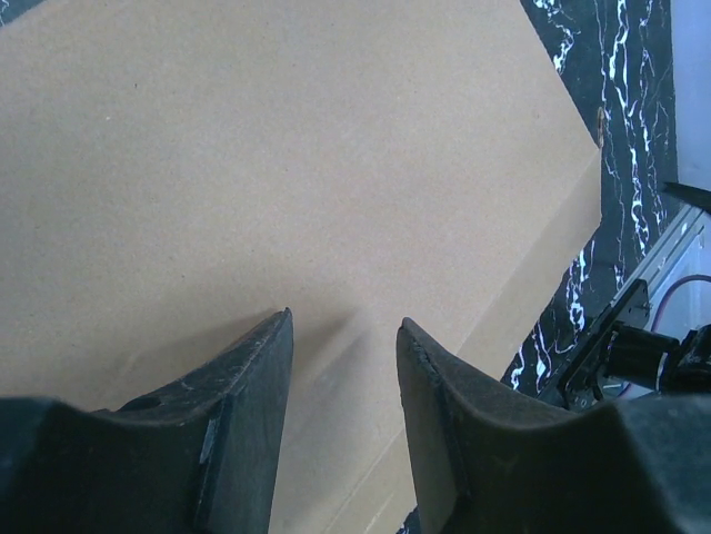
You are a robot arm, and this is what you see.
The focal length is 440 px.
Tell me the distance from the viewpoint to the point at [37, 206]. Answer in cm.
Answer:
11.8 centimeters
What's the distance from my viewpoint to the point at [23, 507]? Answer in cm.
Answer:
3.2 centimeters
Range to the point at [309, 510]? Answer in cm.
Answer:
18.6 centimeters
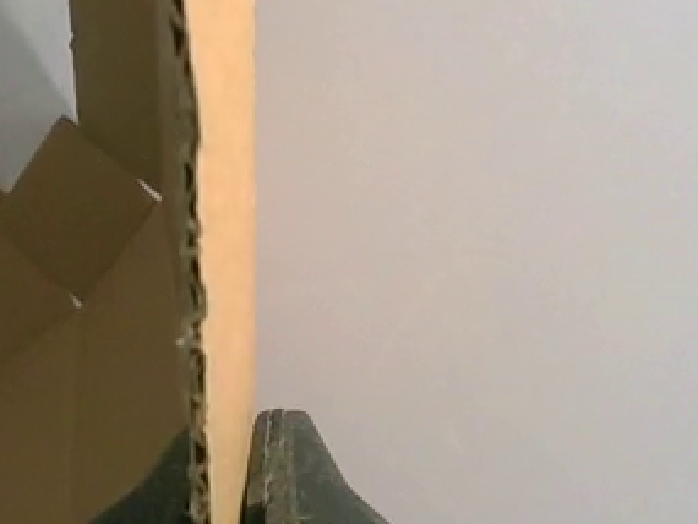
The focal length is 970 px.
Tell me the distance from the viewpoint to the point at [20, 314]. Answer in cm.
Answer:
41.6 centimeters
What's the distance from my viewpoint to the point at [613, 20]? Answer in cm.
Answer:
36.7 centimeters
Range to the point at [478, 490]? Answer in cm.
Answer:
35.5 centimeters
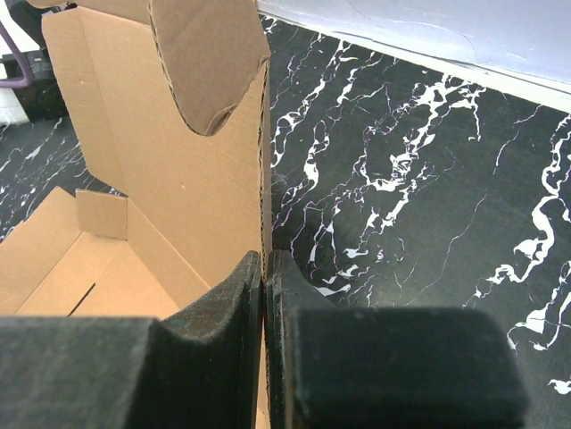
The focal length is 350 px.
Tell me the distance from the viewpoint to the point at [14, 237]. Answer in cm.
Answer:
40.9 centimeters
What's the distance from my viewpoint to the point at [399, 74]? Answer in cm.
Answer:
40.5 centimeters
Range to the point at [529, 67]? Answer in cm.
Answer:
36.3 centimeters
